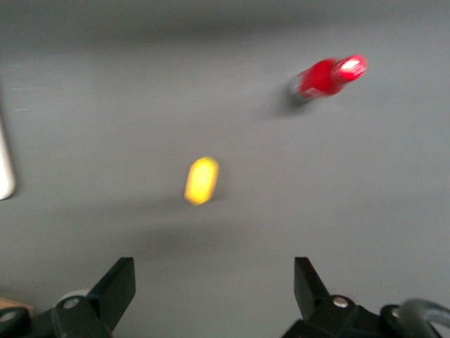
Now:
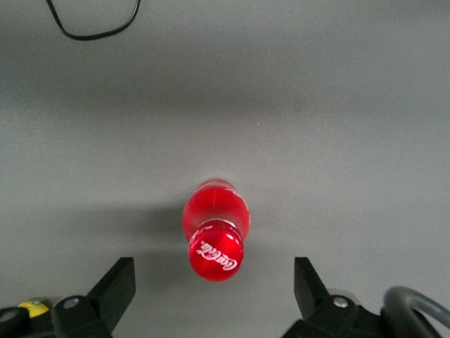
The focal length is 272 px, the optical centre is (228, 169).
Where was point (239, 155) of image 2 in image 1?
[309, 60]
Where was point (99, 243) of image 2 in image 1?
[226, 125]
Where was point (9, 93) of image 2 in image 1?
[162, 33]
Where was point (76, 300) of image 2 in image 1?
on the gripper
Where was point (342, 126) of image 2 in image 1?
[376, 33]
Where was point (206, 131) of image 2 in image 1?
[287, 46]
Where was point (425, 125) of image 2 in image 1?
[434, 26]
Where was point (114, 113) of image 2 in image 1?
[228, 39]
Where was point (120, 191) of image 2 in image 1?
[236, 91]
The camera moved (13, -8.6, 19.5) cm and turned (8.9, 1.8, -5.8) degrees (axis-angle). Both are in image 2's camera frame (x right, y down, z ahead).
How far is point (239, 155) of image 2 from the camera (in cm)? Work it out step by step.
Match in image 1: (309, 60)
Lens distortion: small
Corrected for the turn = (309, 60) rotated by (-8.9, -1.8, 5.8) degrees = (304, 115)
Shift in x = 304 - 239 = 65 px
Pixels from centre = 304 - 228 = 76 px
Depth = (focal length · move right - pixels from centre · move ahead) / shift = (272 · 13 - 76 · 19.5) / 65 = (3536 - 1482) / 65 = 2054 / 65 = 31.6 cm
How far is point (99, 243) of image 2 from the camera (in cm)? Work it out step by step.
Match in image 1: (226, 125)
Lens distortion: small
Corrected for the turn = (226, 125) rotated by (-8.9, -1.8, 5.8) degrees = (220, 167)
Shift in x = 220 - 99 = 121 px
Pixels from centre = 220 - 228 = -8 px
Depth = (focal length · move right - pixels from centre · move ahead) / shift = (272 · 13 - (-8) · 19.5) / 121 = (3536 - (-156)) / 121 = 3692 / 121 = 30.5 cm
